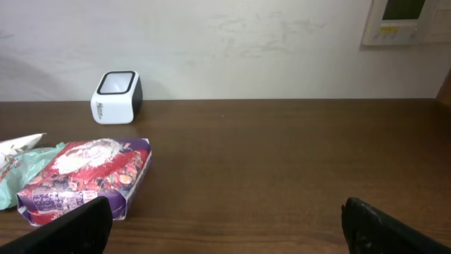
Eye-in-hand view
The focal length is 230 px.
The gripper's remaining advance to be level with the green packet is 20cm.
